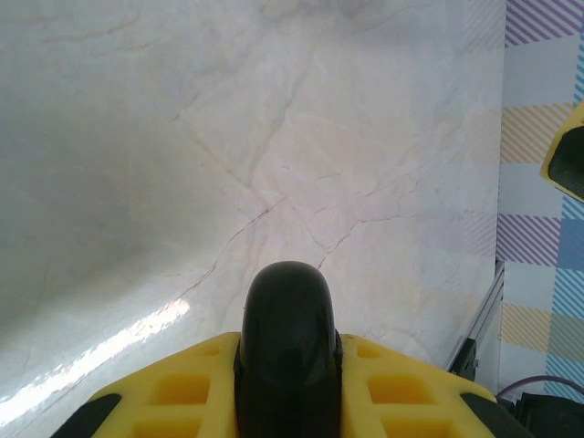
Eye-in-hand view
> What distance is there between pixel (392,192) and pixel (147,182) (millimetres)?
Around 187 mm.
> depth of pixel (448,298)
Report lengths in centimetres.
Around 39.5 cm.
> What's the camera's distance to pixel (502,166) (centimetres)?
Around 58.6 cm.
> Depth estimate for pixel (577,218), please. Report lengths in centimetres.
Around 54.6 cm.
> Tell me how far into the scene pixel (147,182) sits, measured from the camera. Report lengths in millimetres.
Around 118 mm.
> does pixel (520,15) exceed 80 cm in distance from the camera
No.
